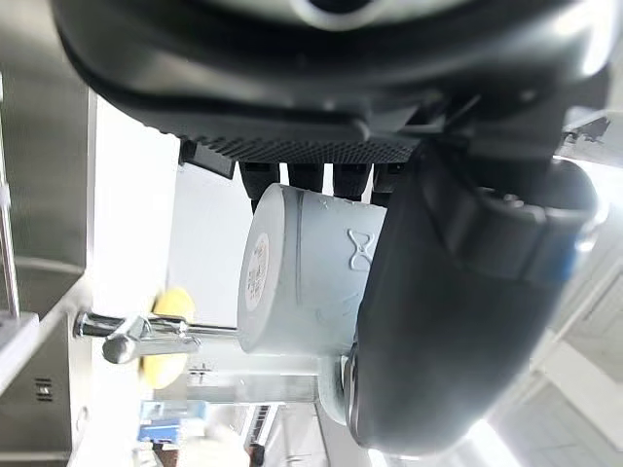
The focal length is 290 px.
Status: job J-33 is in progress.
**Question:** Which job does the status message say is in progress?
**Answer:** The job in progress is J-33.

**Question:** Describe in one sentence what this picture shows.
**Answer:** A black gripper holds a pale blue-grey cup, with a metal tap, something yellow and a white surface behind it in a bright room.

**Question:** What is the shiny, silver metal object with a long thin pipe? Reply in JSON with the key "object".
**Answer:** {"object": "tap"}

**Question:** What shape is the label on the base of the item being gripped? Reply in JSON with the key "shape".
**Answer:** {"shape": "round"}

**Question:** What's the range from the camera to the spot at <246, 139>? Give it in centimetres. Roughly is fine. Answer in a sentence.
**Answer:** The spot at <246, 139> sits about 6 centimetres away.

